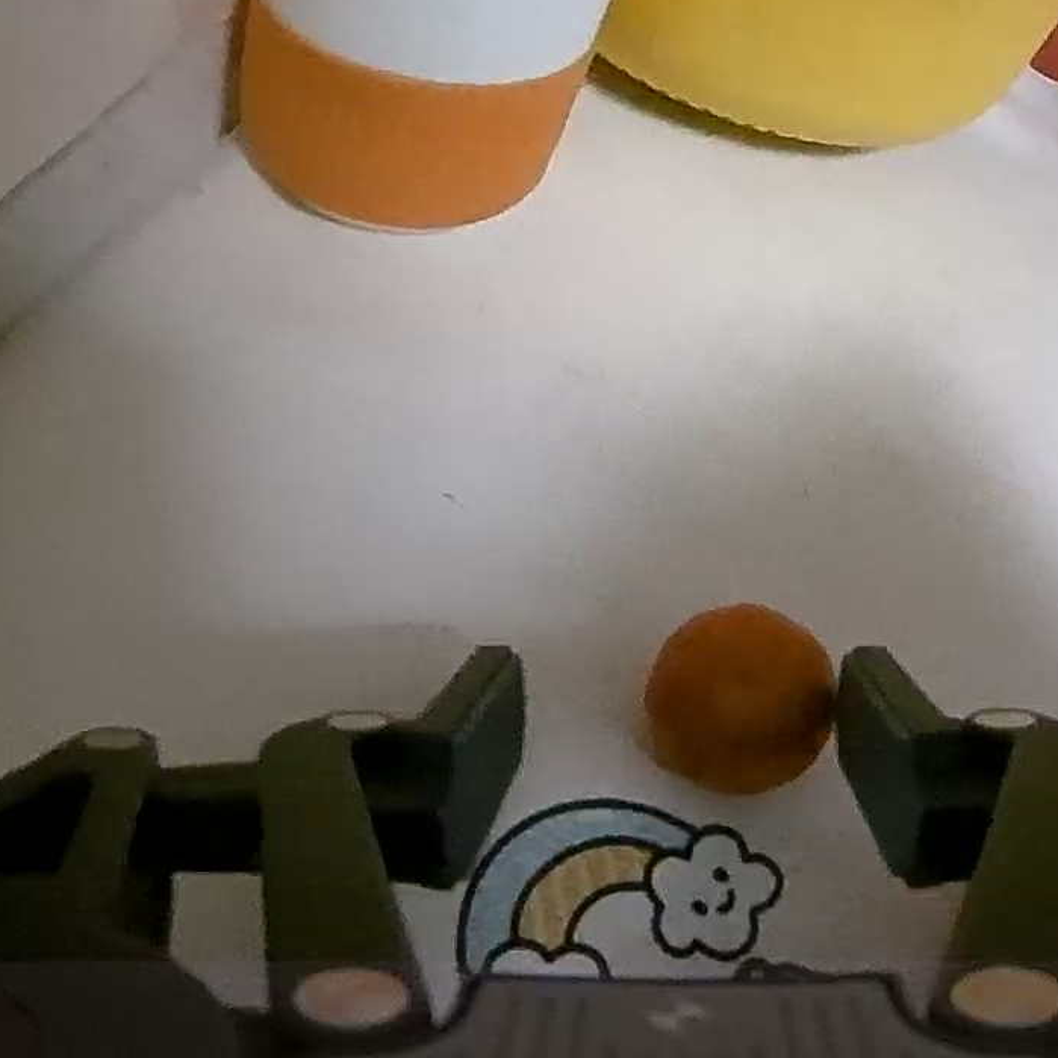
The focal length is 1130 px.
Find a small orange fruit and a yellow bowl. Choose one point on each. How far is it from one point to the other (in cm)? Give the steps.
Small orange fruit: pixel (740, 693), depth ≈ 16.4 cm
Yellow bowl: pixel (868, 5), depth ≈ 26.5 cm
Offset in the image plane ≈ 14.7 cm
Depth offset = 26.5 − 16.4 = 10.1 cm
Total distance = √(offset in the image plane² + depth offset²) = √(14.7² + 10.1²) = 17.8 cm
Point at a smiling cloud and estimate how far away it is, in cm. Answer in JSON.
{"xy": [715, 893], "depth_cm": 16.2}
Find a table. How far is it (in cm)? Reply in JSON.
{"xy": [975, 321], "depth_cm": 30.0}
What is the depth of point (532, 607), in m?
0.19
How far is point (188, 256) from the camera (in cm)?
21.7
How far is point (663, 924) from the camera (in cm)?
15.5
